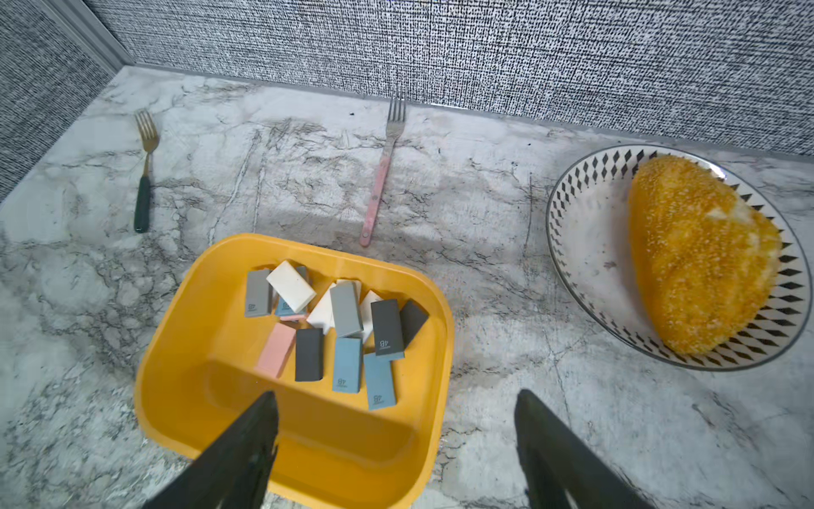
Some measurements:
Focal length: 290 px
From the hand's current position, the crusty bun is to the right.
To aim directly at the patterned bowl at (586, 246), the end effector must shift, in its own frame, down.
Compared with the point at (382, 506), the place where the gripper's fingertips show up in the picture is higher.
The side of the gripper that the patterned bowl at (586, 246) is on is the right.
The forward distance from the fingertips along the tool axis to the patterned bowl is 21 cm.
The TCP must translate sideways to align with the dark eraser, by 1 cm to the left.
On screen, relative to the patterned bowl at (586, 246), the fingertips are lower.
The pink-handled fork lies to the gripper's left.
